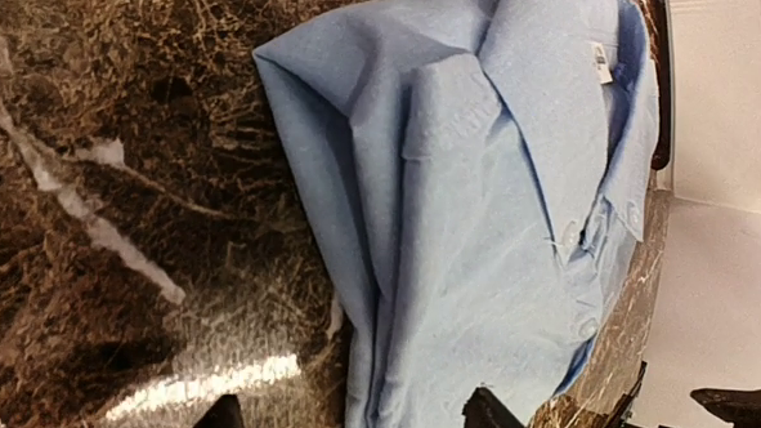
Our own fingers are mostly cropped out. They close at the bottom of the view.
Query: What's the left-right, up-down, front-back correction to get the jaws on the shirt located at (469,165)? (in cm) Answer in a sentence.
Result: The TCP reaches the shirt located at (469,165) after a tool-frame translation of 3 cm to the right, 5 cm up and 3 cm forward.
